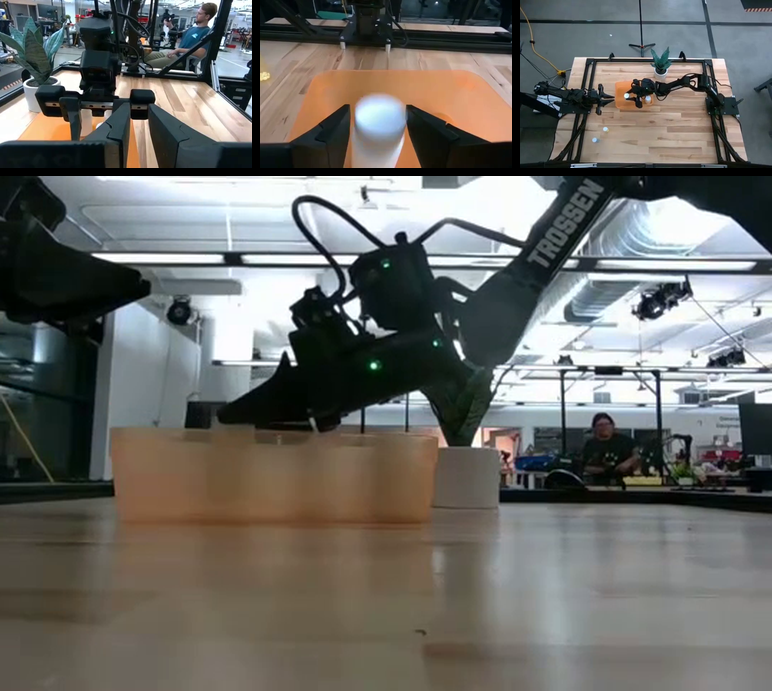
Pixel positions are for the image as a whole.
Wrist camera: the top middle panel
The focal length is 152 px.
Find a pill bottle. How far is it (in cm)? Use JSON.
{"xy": [378, 122], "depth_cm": 9.7}
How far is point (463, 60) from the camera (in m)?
0.325
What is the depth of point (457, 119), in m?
0.197
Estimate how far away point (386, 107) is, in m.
0.106
